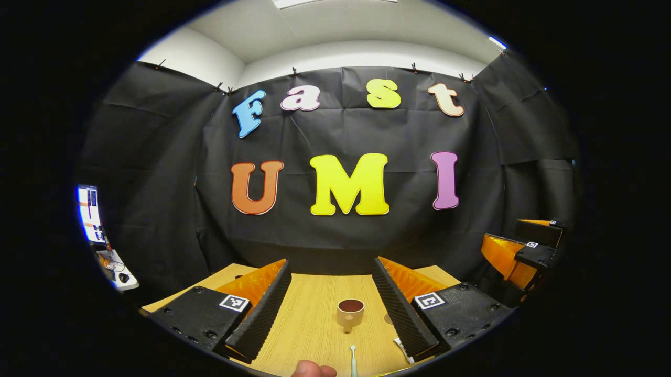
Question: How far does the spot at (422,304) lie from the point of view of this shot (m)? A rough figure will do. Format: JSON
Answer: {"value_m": 0.06}

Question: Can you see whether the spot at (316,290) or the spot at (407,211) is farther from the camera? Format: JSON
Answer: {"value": "spot at (407,211)"}

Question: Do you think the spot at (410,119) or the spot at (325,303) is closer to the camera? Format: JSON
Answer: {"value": "spot at (325,303)"}

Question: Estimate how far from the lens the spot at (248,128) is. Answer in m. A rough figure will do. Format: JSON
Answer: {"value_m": 0.81}

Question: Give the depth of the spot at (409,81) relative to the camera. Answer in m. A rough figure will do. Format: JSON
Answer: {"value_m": 0.73}

